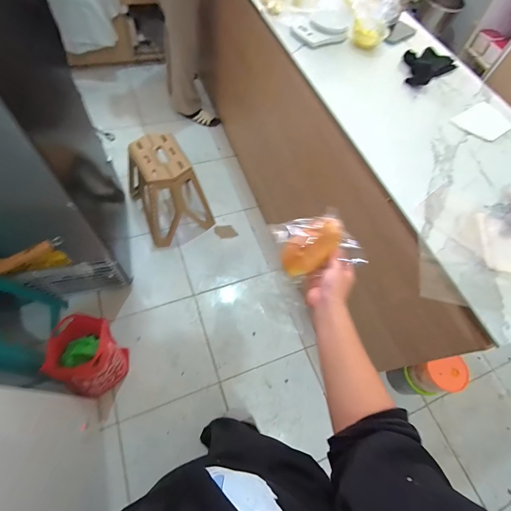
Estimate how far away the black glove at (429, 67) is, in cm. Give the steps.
Edge pixels: (406, 66), (456, 66)
Actual size ≈ 16.1 cm
Size in pixels = 456 - 406 = 50 px
Focal length ≈ 290 px
Distance = focal length * actual size / size in pixels = 290 * 16.1 / 50 = 93.4 cm
